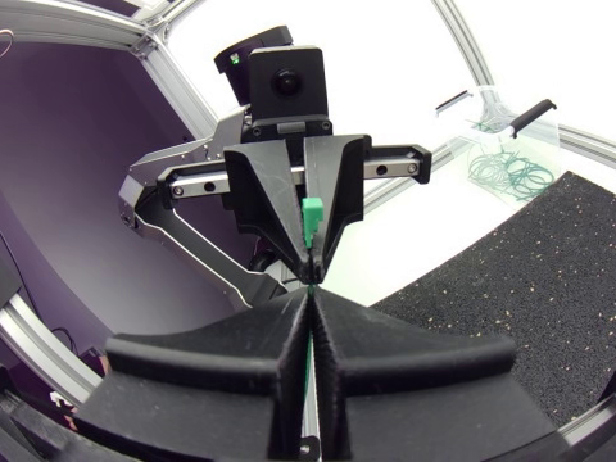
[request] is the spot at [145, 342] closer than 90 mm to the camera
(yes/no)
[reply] yes
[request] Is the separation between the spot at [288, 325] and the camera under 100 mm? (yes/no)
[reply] yes
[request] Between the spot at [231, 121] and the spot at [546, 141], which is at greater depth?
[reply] the spot at [546, 141]
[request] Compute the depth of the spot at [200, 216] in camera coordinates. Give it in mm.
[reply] 2456 mm
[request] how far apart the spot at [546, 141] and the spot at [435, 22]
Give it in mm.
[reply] 468 mm
